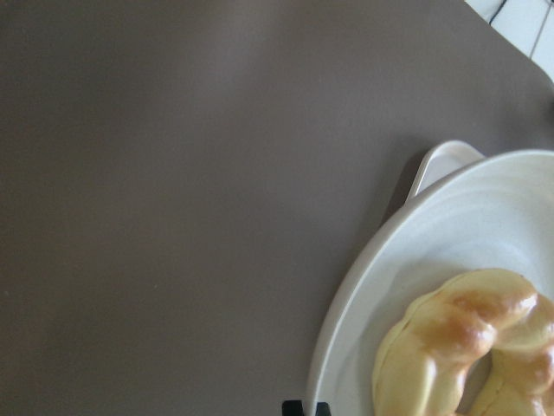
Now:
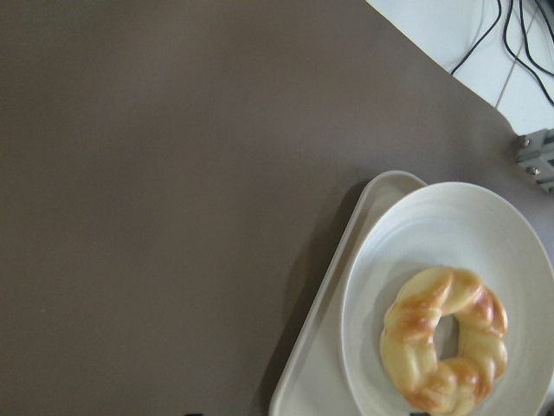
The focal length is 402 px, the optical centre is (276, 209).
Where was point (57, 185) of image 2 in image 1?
[54, 88]
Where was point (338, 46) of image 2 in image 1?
[391, 21]
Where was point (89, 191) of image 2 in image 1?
[87, 104]
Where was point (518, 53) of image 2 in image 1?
out of view
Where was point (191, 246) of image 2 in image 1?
[186, 191]
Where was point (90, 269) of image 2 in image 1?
[69, 188]
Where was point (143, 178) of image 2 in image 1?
[149, 105]
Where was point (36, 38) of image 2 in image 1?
out of view
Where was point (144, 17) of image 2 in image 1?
out of view
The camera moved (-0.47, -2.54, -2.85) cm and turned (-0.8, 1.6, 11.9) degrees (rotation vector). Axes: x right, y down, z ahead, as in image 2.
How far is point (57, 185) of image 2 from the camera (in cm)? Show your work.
Match in image 1: (54, 88)
Lens distortion: small
Corrected for the turn = (54, 88) rotated by (0.8, -1.6, -11.9) degrees = (17, 130)
Shift in y = 130 - 185 = -55 px
Pixels from centre = 130 - 209 = -79 px
Depth = (focal length * move down - pixels from centre * move ahead) / shift = (402 * (-2.54) - (-79) * (-2.85)) / (-55) = (-1021.08 - 225.15) / (-55) = -1246.23 / (-55) = 22.7 cm
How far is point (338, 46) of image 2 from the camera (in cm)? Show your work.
Match in image 1: (391, 21)
Lens distortion: small
Corrected for the turn = (391, 21) rotated by (0.8, -1.6, -11.9) degrees = (338, -3)
Shift in y = -3 - 46 = -49 px
Pixels from centre = -3 - 209 = -212 px
Depth = (focal length * move down - pixels from centre * move ahead) / shift = (402 * (-2.54) - (-212) * (-2.85)) / (-49) = (-1021.08 - 604.2) / (-49) = -1625.28 / (-49) = 33.2 cm
